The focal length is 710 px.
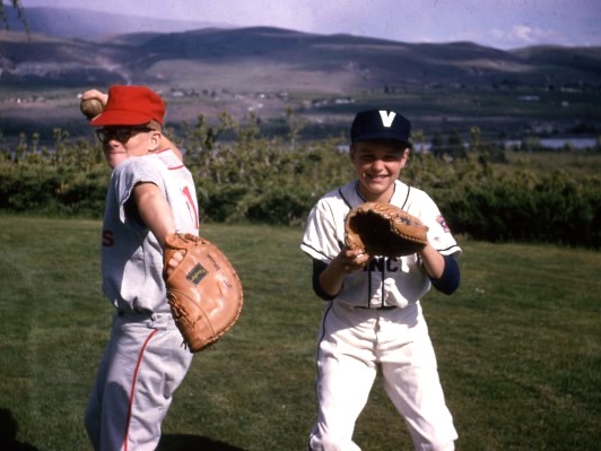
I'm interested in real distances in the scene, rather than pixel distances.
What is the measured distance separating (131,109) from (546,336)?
583 centimetres

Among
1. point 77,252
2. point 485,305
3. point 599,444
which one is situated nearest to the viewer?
point 599,444

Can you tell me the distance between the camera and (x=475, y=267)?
11.6 meters

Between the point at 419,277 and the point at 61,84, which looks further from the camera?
the point at 61,84

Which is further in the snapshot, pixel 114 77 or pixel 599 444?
pixel 114 77

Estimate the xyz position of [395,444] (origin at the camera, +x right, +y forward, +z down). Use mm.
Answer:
(632, 4684, 1452)

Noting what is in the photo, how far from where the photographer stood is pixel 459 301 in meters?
9.09

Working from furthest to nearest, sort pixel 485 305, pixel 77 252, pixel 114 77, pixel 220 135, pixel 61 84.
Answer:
1. pixel 114 77
2. pixel 61 84
3. pixel 220 135
4. pixel 77 252
5. pixel 485 305

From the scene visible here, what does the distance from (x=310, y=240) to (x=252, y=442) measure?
1962 mm

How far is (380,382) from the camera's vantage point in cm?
599

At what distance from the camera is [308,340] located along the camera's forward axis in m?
7.11

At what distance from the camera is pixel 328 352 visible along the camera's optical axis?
3.18m

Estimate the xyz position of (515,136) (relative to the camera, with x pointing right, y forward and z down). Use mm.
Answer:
(15604, 51392, -6472)

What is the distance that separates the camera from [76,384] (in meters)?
5.60

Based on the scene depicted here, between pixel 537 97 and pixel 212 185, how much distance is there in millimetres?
67684

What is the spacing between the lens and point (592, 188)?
15309 mm

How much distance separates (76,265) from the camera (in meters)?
10.9

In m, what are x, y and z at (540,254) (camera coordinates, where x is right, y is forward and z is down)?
(4.50, 13.29, 0.55)

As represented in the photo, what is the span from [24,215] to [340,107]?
44.3m

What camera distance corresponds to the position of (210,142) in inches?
821

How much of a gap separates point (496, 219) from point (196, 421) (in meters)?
11.2

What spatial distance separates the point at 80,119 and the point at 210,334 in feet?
82.2
